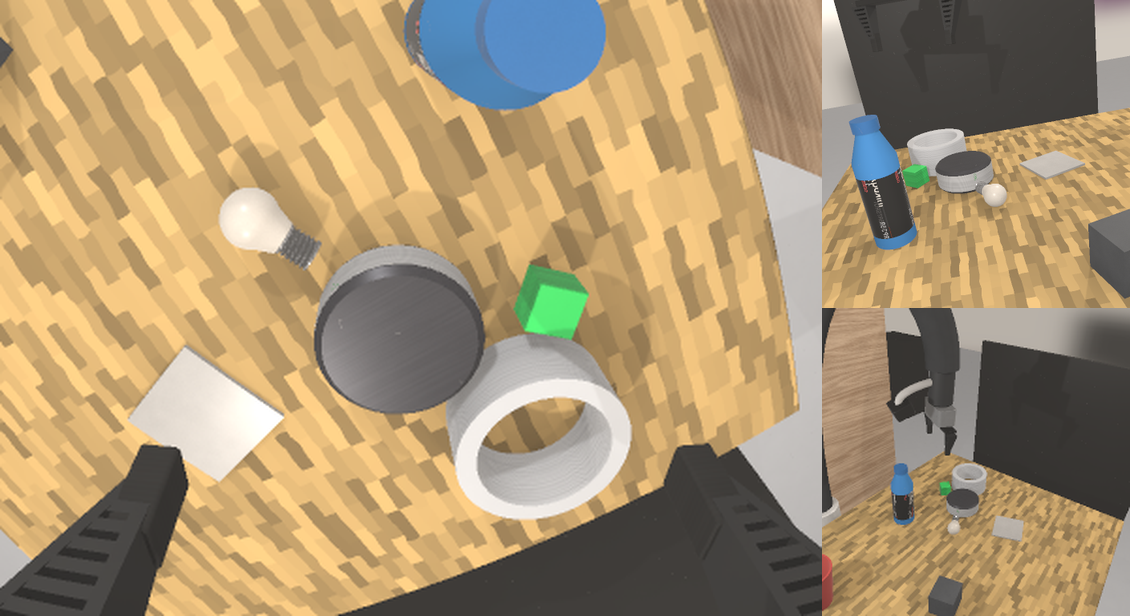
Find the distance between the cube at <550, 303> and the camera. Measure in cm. 30.0cm.
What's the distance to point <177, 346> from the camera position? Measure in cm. Approximately 32.8cm.
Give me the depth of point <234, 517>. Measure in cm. Depth: 38.8cm.
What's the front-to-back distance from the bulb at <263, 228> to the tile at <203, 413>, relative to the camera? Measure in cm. 7.2cm, approximately.
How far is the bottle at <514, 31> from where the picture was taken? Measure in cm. About 13.0cm from the camera.
